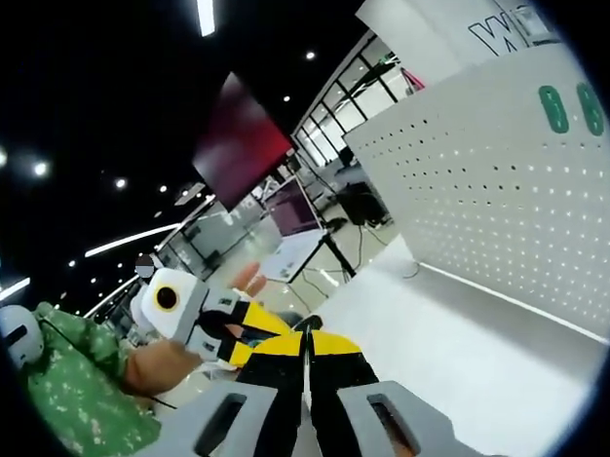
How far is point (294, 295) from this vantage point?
2.481m

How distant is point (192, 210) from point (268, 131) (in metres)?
6.322

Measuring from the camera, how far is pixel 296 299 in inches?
93.47

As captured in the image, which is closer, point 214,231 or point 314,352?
point 314,352

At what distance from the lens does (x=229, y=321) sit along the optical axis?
178 millimetres

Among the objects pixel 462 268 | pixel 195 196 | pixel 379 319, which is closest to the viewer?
pixel 462 268

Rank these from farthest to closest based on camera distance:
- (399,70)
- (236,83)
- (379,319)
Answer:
(399,70) → (236,83) → (379,319)

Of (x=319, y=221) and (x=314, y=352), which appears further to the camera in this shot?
(x=319, y=221)

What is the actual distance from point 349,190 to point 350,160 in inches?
19.20

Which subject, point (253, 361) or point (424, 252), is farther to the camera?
point (424, 252)

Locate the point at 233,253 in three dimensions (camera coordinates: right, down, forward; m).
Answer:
(-2.057, 0.717, 5.650)

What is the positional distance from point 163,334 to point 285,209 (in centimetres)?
78.7

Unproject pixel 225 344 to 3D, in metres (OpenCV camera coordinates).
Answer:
(-0.068, 0.097, 0.145)

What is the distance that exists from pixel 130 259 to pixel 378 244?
634.7cm

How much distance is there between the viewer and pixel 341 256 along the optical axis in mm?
981

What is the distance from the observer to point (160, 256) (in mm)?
5598

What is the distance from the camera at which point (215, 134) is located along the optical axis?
0.702m

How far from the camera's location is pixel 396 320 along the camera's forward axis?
0.391m

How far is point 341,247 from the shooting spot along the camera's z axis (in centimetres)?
273.3

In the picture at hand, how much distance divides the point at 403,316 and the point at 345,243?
2419 millimetres

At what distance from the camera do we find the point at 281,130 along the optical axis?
21.55 inches

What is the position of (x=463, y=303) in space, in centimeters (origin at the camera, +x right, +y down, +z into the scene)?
(31.2, 14.4, 29.7)

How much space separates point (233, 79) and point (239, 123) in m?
0.159
